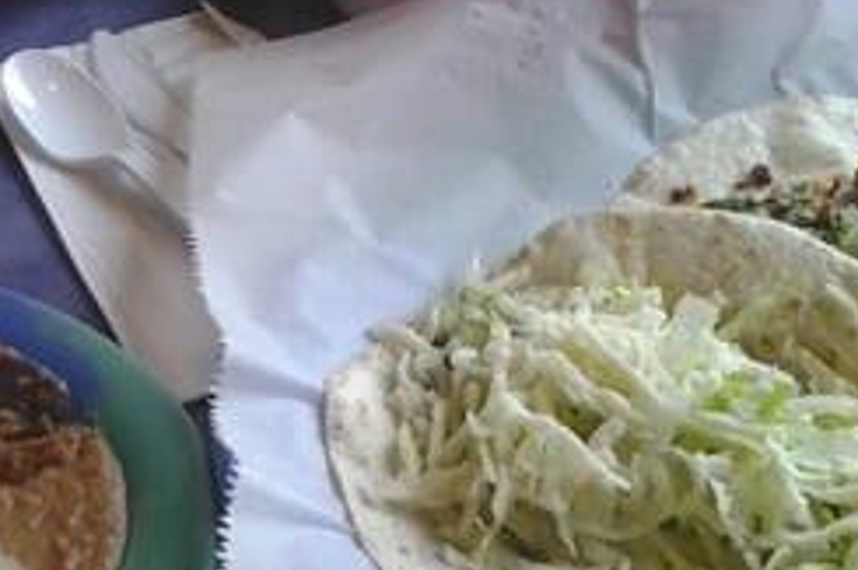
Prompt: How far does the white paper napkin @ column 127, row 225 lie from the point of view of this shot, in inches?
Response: 28.6in.

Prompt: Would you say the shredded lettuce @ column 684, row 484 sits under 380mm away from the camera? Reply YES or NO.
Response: NO.

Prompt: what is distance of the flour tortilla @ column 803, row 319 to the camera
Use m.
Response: 0.664m.

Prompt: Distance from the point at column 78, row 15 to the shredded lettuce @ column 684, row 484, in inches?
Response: 11.2in.

